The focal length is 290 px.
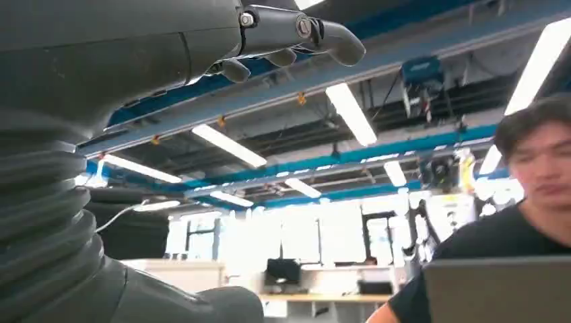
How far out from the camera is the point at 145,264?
1.533ft

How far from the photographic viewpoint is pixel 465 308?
224 millimetres

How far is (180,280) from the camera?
52.3 centimetres

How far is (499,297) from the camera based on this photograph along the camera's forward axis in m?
0.214

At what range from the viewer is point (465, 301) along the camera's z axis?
223mm

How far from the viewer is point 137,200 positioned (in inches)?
26.34

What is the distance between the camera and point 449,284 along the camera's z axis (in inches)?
8.90

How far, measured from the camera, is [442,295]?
229 mm
